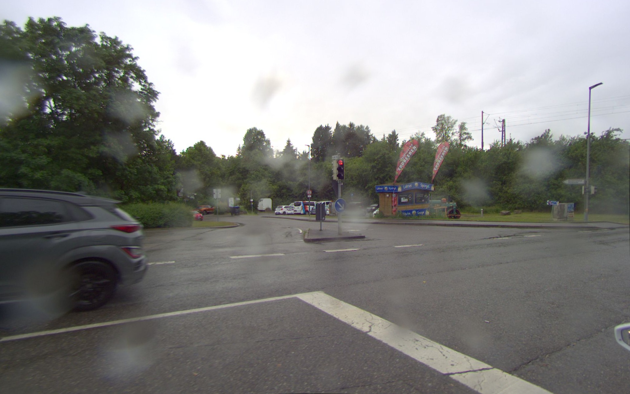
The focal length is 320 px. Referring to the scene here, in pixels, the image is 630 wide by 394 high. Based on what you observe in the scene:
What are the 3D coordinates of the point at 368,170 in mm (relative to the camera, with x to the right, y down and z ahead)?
(9595, -5271, 60976)

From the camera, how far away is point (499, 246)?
417 inches

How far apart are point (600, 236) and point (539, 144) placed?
35.9 meters

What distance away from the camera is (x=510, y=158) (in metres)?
44.8

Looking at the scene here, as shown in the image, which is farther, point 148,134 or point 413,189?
point 413,189

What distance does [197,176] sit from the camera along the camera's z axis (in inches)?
2511

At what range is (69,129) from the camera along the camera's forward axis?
21.2 m

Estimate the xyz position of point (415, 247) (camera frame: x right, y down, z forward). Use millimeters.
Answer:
(3035, 1437, 10002)

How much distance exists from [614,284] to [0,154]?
25095mm

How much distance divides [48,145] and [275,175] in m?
60.2

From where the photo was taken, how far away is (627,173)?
3835cm

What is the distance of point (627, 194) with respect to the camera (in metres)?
36.6

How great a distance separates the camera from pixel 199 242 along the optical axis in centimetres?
506

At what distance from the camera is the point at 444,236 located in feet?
44.3

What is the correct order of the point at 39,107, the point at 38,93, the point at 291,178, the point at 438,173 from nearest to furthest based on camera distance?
the point at 38,93
the point at 39,107
the point at 438,173
the point at 291,178

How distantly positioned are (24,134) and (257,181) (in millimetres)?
54045

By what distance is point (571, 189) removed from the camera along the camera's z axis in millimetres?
39233

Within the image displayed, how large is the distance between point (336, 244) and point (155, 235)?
645cm

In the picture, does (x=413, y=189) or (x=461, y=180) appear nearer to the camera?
(x=413, y=189)

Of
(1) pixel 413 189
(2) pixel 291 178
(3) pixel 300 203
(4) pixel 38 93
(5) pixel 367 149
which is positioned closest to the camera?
(4) pixel 38 93

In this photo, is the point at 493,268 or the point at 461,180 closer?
the point at 493,268

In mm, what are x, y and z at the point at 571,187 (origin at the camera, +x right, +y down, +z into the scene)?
(30809, -1329, 39204)

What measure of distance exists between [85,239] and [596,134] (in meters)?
57.7
